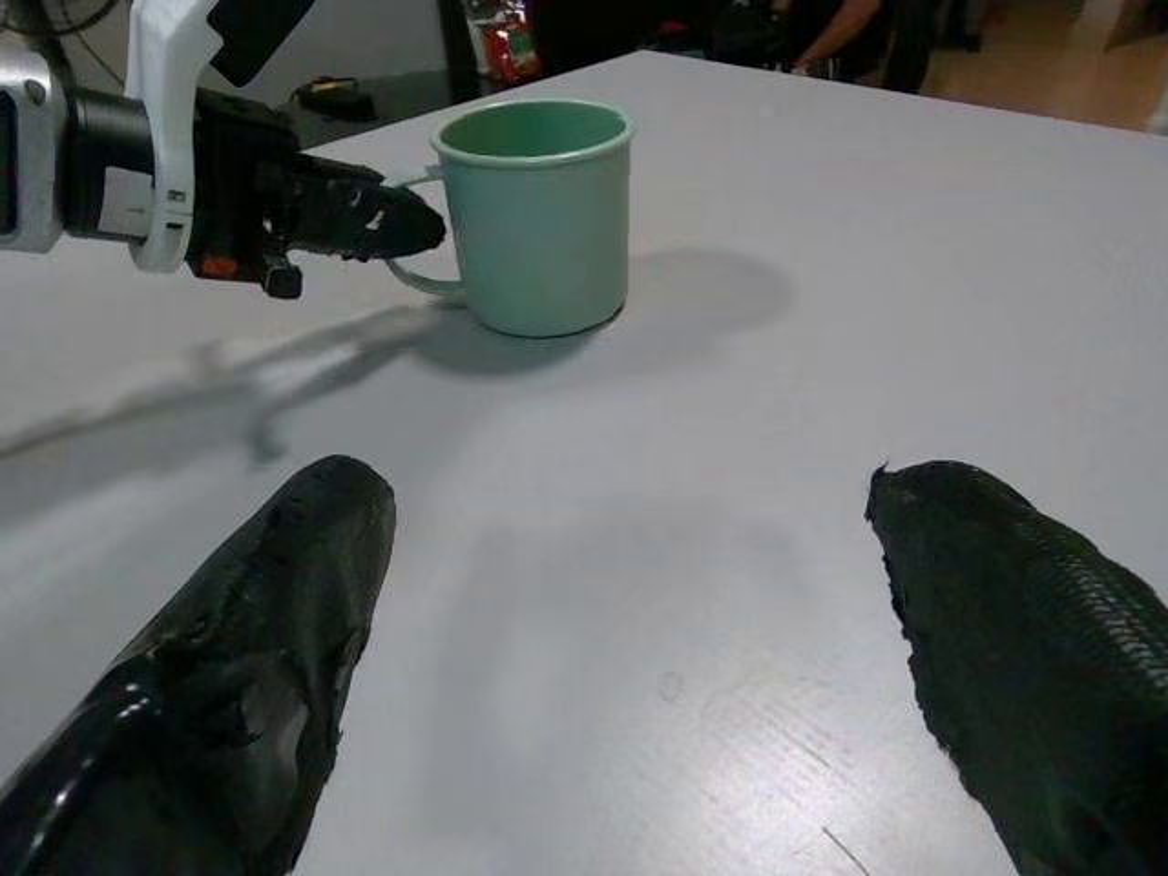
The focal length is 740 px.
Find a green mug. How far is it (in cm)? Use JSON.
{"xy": [533, 172], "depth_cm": 27.9}
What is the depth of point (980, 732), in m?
0.08
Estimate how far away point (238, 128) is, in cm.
23.6
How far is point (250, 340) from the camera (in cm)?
34.1
